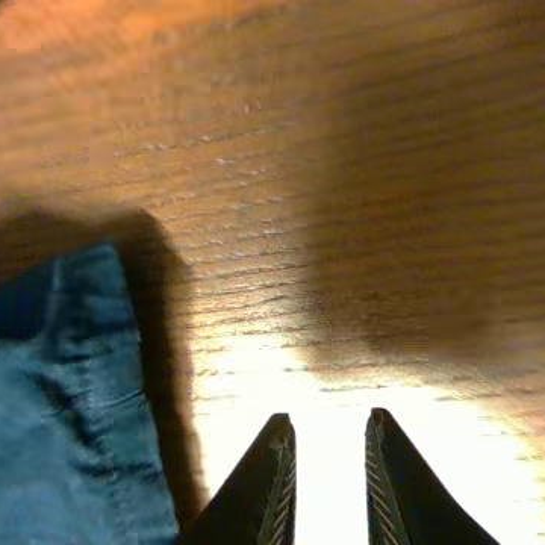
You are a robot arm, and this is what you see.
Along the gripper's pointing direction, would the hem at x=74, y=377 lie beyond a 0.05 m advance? No.
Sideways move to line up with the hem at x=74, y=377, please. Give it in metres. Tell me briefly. About 0.061 m to the left.
